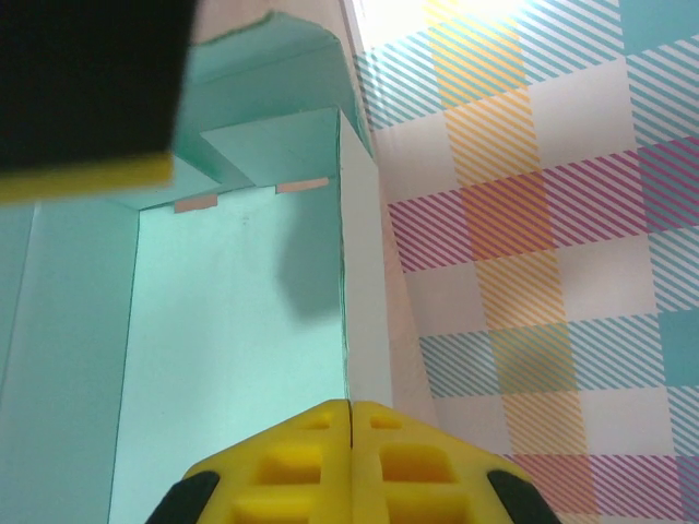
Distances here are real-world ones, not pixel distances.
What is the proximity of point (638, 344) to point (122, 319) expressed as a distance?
0.514 metres

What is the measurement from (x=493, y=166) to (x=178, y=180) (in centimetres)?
39.9

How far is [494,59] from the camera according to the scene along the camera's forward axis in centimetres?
44.3

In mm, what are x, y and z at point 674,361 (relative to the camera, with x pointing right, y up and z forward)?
(357, -106, 459)

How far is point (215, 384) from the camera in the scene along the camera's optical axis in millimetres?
144

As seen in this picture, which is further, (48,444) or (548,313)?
(548,313)

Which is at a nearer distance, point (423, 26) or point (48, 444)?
point (48, 444)

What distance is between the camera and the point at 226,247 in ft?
0.502

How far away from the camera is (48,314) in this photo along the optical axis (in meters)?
0.134

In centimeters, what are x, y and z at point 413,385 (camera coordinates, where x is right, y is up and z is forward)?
(7.7, -13.6, 47.7)

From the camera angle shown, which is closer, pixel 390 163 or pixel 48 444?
pixel 48 444

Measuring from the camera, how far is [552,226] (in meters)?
0.465

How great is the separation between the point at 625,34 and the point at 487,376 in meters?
0.391

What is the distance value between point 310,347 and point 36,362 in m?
0.083

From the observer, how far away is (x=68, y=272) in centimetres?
14.0

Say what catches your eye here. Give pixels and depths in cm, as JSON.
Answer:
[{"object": "paper box", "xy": [228, 318], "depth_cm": 14.8}]

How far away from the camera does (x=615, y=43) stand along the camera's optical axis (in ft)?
1.330

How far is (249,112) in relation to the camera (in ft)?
0.418
